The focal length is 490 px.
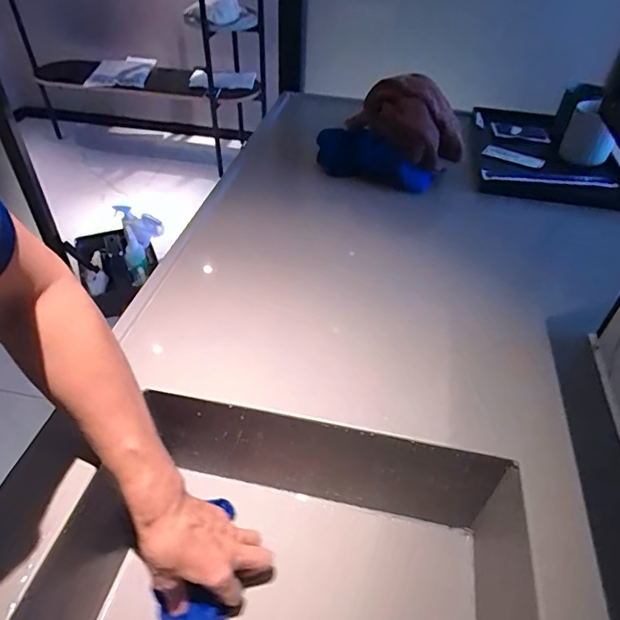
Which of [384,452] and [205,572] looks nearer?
[205,572]

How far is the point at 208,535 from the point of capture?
0.42 m

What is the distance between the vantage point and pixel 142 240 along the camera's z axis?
1828 mm

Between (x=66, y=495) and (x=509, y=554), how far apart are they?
1.534ft

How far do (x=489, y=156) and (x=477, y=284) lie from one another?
245mm

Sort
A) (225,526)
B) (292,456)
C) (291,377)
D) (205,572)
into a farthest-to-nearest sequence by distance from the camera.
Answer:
(291,377), (292,456), (225,526), (205,572)

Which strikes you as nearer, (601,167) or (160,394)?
(160,394)

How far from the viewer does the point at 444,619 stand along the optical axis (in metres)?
0.49

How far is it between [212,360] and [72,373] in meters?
0.64

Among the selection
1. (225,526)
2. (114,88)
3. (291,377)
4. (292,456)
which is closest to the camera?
(225,526)

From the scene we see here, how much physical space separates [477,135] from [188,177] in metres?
1.83

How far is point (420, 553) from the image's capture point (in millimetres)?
532

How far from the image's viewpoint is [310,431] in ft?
1.55

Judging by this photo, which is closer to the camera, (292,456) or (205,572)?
(205,572)

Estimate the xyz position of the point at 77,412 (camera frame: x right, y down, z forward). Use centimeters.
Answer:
(-17.7, 7.8, 36.1)

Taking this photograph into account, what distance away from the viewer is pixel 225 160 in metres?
2.68

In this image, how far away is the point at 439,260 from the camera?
1.03 meters

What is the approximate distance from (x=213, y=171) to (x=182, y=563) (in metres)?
2.52

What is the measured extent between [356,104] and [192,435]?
0.83m

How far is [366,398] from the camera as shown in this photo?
849 millimetres

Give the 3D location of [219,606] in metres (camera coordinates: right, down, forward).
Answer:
(-0.087, 0.285, 0.445)

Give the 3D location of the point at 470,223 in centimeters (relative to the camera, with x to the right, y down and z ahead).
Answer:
(30.2, -16.1, 93.9)

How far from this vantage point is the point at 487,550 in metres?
0.55
